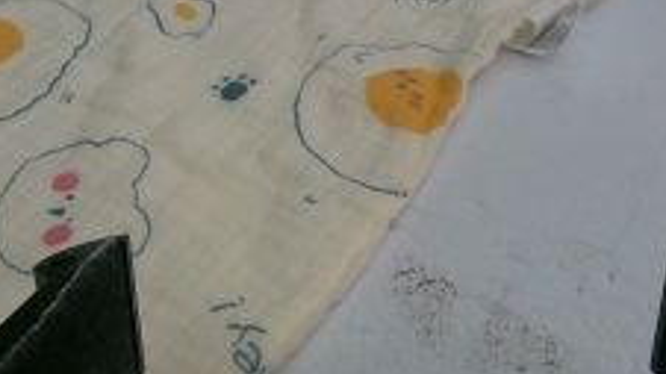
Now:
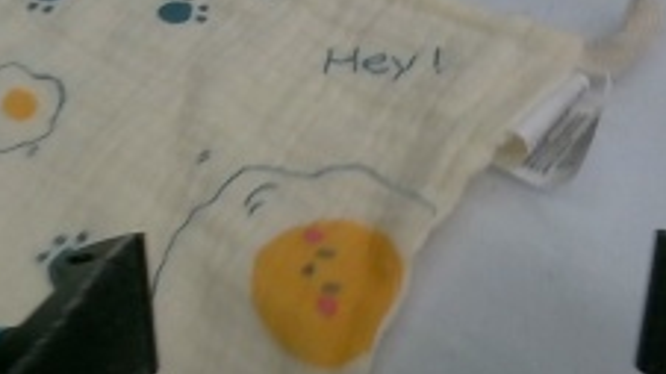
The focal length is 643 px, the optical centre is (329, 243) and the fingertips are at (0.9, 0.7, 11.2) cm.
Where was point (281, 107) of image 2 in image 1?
[369, 16]
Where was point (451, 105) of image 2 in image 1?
[483, 11]
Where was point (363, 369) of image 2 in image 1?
[442, 133]
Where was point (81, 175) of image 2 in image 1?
[236, 47]
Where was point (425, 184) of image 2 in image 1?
[473, 45]
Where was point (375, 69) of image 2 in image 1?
out of view
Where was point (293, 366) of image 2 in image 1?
[397, 132]
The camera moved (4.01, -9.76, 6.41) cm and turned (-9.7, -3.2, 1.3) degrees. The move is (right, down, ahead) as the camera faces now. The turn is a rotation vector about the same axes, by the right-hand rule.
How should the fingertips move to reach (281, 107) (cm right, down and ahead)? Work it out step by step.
Match in image 1: (369, 16)
Lens distortion: small
Corrected for the turn = (369, 16) rotated by (9.7, 3.2, -1.3) degrees = (403, -119)
Parallax in y = -119 − 107 = -226 px
Pixels from centre = -119 − 243 = -362 px
Depth = (focal length × move down − pixels from centre × move ahead) / parallax = (643 × (-9.76) − (-362) × 6.41) / (-226) = (-6275.68 − (-2320.42)) / (-226) = -3955.26 / (-226) = 17.5 cm
Right of the camera = (x − centre x) × depth / focal length = (281 − 329) × 17.5 / 643 = -1.3 cm
Down from the camera = (y − centre y) × depth / focal length = (107 − 243) × 17.5 / 643 = -3.7 cm
Offset = (right, down, depth) − fingertips = (-1.3, -3.7, 17.5) − (0.9, 0.7, 11.2) = (-2.2, -4.4, 6.3) cm
Between the fingers? no
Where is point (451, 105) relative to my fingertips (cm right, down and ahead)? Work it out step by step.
Match in image 1: (483, 11)
Lens distortion: small
Corrected for the turn = (483, 11) rotated by (9.7, 3.2, -1.3) degrees = (529, -131)
Parallax in y = -131 − 105 = -236 px
Pixels from centre = -131 − 243 = -374 px
Depth = (focal length × move down − pixels from centre × move ahead) / parallax = (643 × (-9.76) − (-374) × 6.41) / (-236) = (-6275.68 − (-2397.34)) / (-236) = -3878.34 / (-236) = 16.4 cm
Right of the camera = (x − centre x) × depth / focal length = (451 − 329) × 16.4 / 643 = 3.1 cm
Down from the camera = (y − centre y) × depth / focal length = (105 − 243) × 16.4 / 643 = -3.5 cm
Offset = (right, down, depth) − fingertips = (3.1, -3.5, 16.4) − (0.9, 0.7, 11.2) = (2.2, -4.2, 5.2) cm
Between the fingers? no
